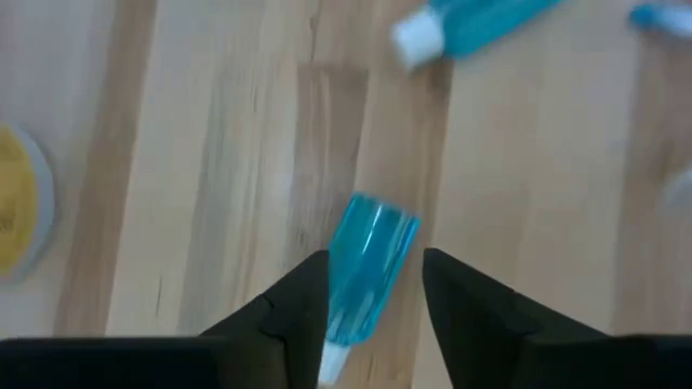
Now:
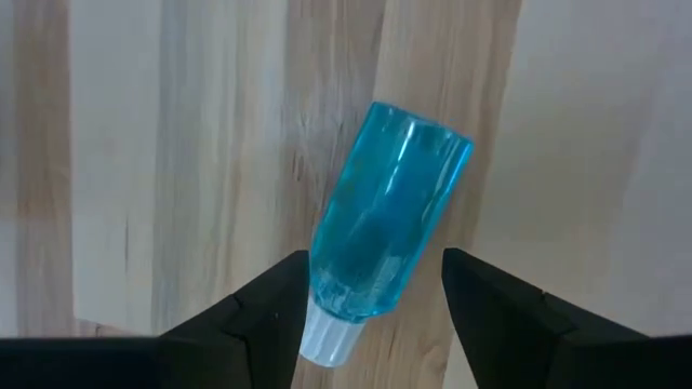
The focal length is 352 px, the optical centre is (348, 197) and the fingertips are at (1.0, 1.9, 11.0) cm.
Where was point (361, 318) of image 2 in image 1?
[347, 343]
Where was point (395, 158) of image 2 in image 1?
[369, 230]
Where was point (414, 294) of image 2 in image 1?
[383, 333]
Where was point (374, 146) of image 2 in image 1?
[355, 222]
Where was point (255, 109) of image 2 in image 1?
[271, 197]
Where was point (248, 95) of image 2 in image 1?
[266, 187]
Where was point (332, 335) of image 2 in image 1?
[327, 357]
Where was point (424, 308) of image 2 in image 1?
[391, 343]
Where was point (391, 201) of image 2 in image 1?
[367, 259]
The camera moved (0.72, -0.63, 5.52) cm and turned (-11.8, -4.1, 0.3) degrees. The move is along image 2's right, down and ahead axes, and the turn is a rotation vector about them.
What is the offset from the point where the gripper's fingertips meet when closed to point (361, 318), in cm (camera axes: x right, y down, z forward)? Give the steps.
In image 1: (347, 343)
Lens distortion: small
With the camera's turn undone = (347, 343) rotated by (11.8, 4.1, -0.3) degrees = (372, 264)
Parallax in y = 264 − 318 = -54 px
Pixels from centre = 264 − 197 = 67 px
Depth = (focal length × move down − pixels from centre × move ahead) ÷ parallax = (352 × (-0.63) − 67 × 5.52) ÷ (-54) = (-221.76 − 369.84) ÷ (-54) = -591.6 ÷ (-54) = 11.0 cm
Right of the camera = (x − centre x) × depth ÷ focal length = (361 − 348) × 11.0 ÷ 352 = 0.4 cm
Down from the camera = (y − centre y) × depth ÷ focal length = (318 − 197) × 11.0 ÷ 352 = 3.8 cm
From the fingertips = (right, down, depth) − fingertips = (0.4, 3.8, 11.0) − (1.0, 1.9, 11.0) = (-0.6, 1.9, 0.0) cm
If I closed now, would that point be between the fingertips? maybe
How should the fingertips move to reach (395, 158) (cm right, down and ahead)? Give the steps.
In image 1: (369, 230)
Lens distortion: small
With the camera's turn undone = (369, 230) rotated by (11.8, 4.1, -0.3) degrees = (395, 157)
Parallax in y = 157 − 158 = -1 px, too small to triangulate
Depth by eye ≈ 10.7 cm
Right of the camera = (x − centre x) × depth ÷ focal length = (395 − 348) × 10.7 ÷ 352 = 1.4 cm
Down from the camera = (y − centre y) × depth ÷ focal length = (158 − 197) × 10.7 ÷ 352 = -1.2 cm
From the fingertips = (right, down, depth) − fingertips = (1.4, -1.2, 10.7) − (1.0, 1.9, 11.0) = (0.4, -3.1, -0.3) cm
If I closed now, would that point be between the fingertips? no
